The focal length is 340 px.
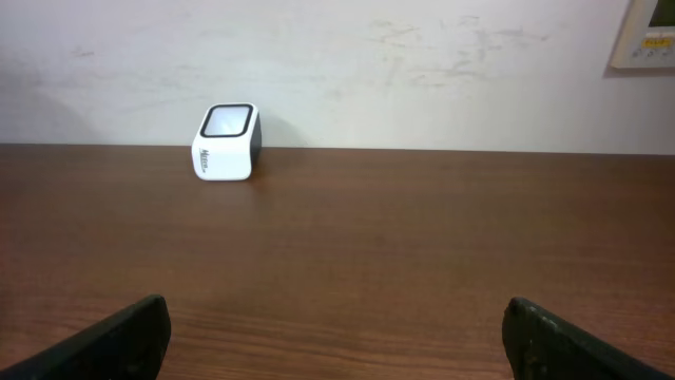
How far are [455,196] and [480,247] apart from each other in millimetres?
110

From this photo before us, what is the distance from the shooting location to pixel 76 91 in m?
0.648

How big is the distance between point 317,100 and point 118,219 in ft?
1.166

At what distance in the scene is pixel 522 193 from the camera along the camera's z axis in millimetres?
473

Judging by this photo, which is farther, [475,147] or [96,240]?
[475,147]

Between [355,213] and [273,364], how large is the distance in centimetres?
22.0

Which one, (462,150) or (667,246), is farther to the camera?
(462,150)

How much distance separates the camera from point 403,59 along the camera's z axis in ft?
1.801

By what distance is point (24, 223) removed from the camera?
17.71 inches

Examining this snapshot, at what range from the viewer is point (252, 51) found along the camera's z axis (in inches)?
22.58

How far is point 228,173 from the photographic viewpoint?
529 mm

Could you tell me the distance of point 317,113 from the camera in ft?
2.003

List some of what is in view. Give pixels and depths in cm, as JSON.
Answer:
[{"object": "wall", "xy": [338, 63], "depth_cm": 56.5}, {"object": "panel", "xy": [644, 31], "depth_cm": 48.8}]

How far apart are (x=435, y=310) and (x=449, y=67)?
0.399 metres

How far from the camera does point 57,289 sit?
1.121 feet

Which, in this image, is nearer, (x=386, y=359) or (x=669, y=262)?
(x=386, y=359)

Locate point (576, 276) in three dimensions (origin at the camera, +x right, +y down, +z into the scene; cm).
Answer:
(24.0, 8.6, 33.6)

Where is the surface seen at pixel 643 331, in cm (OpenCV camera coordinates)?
(25.4, 11.8, 27.9)
